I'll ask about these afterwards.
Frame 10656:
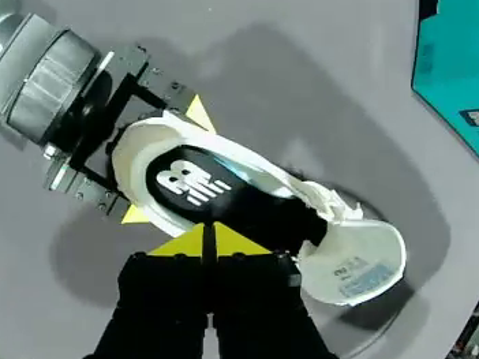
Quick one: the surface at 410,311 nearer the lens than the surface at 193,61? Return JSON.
{"value": false}
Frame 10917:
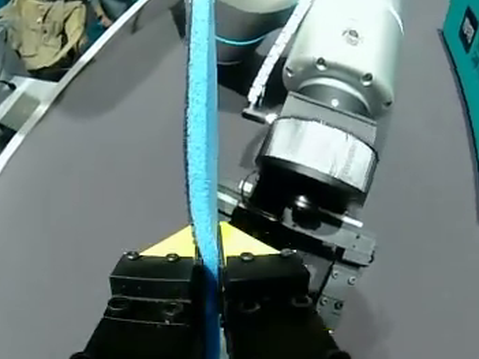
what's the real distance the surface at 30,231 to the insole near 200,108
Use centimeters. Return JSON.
{"value_cm": 31.3}
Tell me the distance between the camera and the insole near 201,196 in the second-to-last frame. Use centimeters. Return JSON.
{"value_cm": 24.5}
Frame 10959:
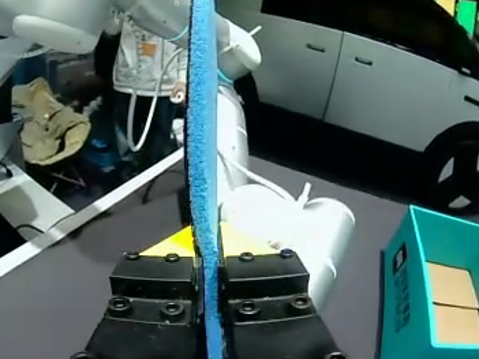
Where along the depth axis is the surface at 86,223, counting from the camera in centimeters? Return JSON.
{"value_cm": 55.2}
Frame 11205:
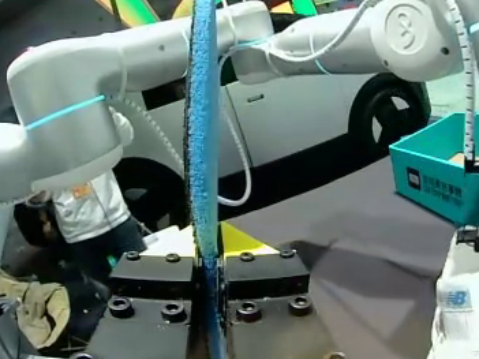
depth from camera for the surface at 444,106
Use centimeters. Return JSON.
{"value_cm": 333.3}
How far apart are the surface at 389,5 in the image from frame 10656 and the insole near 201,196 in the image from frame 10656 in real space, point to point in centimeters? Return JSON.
{"value_cm": 37.6}
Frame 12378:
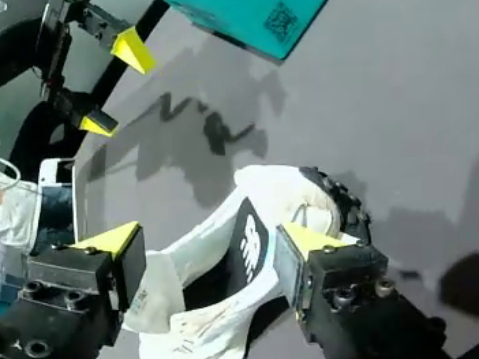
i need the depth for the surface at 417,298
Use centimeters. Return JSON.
{"value_cm": 18.1}
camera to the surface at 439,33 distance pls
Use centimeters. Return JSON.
{"value_cm": 20.8}
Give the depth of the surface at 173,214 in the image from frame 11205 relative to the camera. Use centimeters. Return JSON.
{"value_cm": 288.0}
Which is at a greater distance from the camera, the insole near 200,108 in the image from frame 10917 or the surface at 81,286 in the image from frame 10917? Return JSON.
{"value": "surface at 81,286 in the image from frame 10917"}
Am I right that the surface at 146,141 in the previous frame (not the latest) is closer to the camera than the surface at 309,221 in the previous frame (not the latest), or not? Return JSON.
{"value": false}
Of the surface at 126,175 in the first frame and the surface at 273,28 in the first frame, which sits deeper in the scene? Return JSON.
{"value": "surface at 273,28 in the first frame"}
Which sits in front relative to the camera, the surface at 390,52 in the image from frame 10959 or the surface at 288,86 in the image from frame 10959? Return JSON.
{"value": "surface at 390,52 in the image from frame 10959"}
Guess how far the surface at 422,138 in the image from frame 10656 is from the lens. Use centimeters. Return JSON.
{"value_cm": 37.1}
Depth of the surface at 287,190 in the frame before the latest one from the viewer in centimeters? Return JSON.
{"value_cm": 282.6}
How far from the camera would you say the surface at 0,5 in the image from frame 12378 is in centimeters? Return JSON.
{"value_cm": 15.4}
